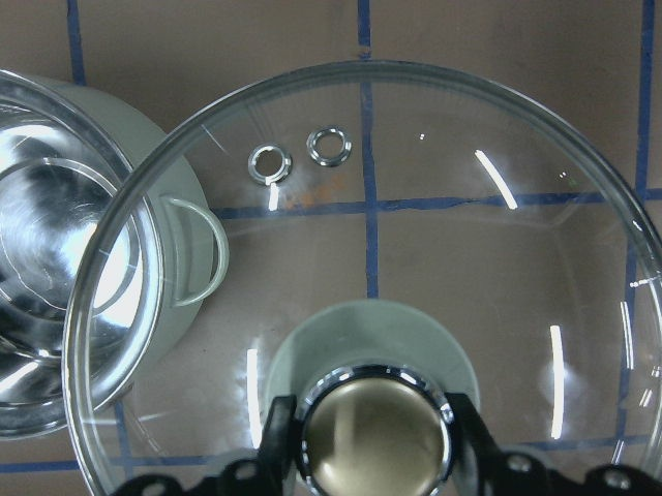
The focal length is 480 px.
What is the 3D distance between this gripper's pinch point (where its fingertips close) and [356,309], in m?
0.037

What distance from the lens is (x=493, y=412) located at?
1.425 feet

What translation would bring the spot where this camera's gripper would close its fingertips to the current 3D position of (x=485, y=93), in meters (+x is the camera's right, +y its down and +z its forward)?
(0.046, -0.116, 0.021)

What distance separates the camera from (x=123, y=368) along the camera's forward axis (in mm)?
314

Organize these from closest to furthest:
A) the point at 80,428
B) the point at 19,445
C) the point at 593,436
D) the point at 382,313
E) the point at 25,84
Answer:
the point at 382,313 < the point at 80,428 < the point at 25,84 < the point at 593,436 < the point at 19,445

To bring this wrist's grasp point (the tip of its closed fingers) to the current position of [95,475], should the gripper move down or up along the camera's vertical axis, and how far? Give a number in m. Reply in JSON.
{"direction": "down", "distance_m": 0.035}

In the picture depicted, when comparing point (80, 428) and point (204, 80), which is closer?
point (80, 428)

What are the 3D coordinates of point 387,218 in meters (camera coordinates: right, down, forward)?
(0.047, -0.026, 0.419)

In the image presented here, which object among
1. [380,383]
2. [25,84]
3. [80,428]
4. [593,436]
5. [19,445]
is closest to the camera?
[380,383]

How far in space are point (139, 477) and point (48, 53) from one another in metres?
0.413

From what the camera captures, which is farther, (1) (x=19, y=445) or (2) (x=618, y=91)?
(1) (x=19, y=445)

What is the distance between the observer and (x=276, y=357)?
0.520 feet

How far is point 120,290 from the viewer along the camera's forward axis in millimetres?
385

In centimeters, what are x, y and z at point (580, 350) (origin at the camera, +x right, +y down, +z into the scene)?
(20.9, 8.7, 40.6)

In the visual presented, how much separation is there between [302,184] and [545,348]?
25.7cm

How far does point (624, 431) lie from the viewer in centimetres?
37.6

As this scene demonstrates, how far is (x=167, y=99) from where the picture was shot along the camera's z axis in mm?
405

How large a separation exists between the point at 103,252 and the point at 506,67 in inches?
13.72

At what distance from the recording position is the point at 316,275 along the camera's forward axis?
0.429 metres

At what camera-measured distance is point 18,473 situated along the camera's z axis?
0.460 metres

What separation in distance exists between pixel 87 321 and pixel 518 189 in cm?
33.7

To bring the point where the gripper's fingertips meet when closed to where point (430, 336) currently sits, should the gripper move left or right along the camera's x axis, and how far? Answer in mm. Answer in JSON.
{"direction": "right", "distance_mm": 20}

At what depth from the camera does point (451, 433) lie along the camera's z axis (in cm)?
13.9

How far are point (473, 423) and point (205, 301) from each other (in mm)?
340

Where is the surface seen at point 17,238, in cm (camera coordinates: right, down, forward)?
(-25.4, -0.8, 38.5)

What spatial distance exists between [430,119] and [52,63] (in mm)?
316

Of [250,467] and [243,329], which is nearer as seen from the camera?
[250,467]
